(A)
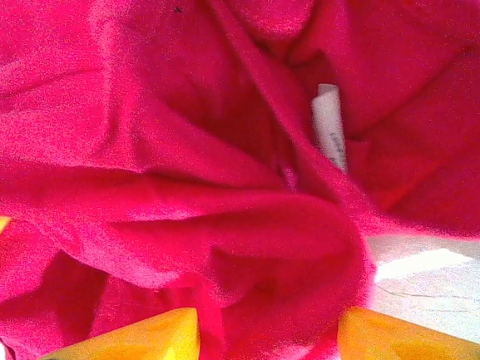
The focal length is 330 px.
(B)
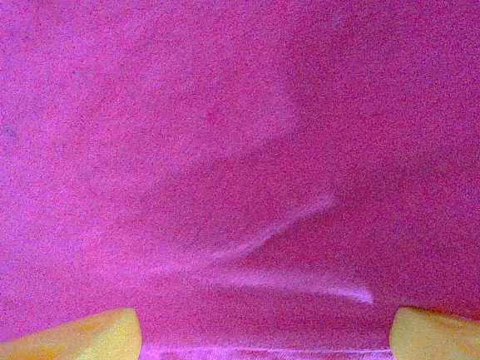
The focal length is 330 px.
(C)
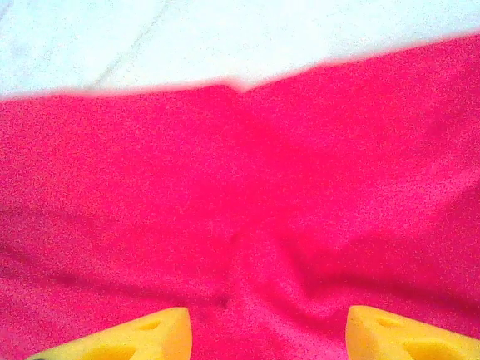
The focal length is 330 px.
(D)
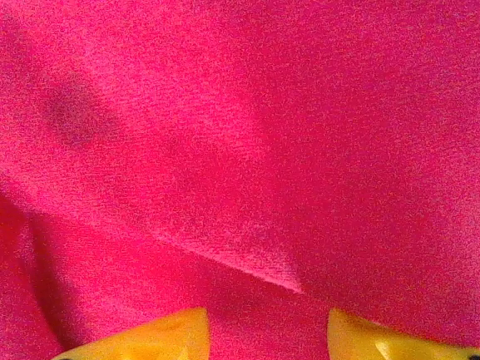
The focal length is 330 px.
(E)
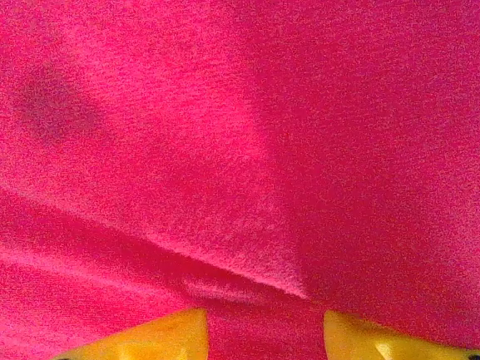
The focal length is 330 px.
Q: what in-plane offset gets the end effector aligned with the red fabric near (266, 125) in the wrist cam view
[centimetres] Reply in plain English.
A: Jog 0.1 centimetres to the left and 5.6 centimetres up.
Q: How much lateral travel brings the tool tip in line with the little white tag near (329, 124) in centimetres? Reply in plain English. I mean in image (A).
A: Just about 1.7 centimetres to the right.
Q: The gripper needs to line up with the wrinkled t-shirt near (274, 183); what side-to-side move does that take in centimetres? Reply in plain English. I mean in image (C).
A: It comes to 0.6 centimetres to the right.
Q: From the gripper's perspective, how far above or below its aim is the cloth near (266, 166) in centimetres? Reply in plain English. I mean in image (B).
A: Just 4.2 centimetres up.
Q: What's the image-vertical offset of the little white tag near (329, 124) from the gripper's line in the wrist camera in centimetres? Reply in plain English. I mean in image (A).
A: Offset is 5.1 centimetres up.
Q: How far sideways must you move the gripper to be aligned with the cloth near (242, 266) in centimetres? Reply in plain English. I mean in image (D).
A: Looks like 0.7 centimetres to the left.
